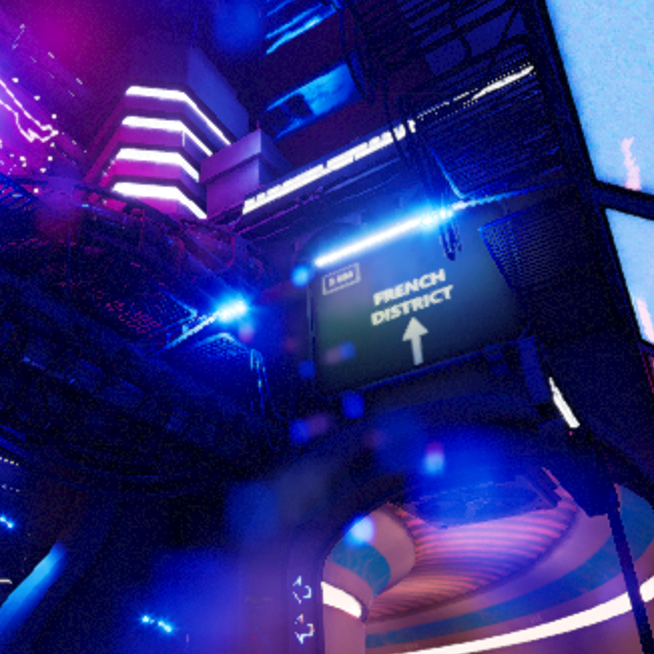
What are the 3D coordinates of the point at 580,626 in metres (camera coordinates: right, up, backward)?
(16.32, -19.36, -39.55)

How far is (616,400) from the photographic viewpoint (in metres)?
17.5

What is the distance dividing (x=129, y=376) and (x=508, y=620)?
130 ft

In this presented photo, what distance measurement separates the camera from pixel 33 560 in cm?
2422

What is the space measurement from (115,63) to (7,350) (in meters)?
30.2

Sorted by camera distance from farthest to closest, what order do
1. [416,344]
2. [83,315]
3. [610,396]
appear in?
[416,344] → [610,396] → [83,315]

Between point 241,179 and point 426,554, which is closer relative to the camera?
point 241,179

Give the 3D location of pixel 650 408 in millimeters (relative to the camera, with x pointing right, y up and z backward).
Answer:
(8632, -2229, -16937)

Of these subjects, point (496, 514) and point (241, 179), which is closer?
point (496, 514)

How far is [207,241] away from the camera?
85.6ft

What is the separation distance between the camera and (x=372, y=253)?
23738 millimetres

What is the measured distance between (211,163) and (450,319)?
2023 centimetres

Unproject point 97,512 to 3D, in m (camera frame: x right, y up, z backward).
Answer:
(-7.42, -6.08, -20.30)

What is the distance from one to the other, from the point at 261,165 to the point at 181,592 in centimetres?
2170

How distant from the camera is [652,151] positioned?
777cm

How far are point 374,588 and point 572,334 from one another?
20.4 meters

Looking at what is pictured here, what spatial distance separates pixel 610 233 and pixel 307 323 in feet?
51.4

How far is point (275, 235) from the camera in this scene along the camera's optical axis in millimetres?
31387

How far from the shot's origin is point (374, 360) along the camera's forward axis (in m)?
21.5

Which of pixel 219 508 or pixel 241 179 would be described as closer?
pixel 219 508

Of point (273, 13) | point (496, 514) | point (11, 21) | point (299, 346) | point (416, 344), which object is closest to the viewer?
point (416, 344)

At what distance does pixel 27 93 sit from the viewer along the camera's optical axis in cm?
3325

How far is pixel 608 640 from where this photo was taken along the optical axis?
3566 centimetres
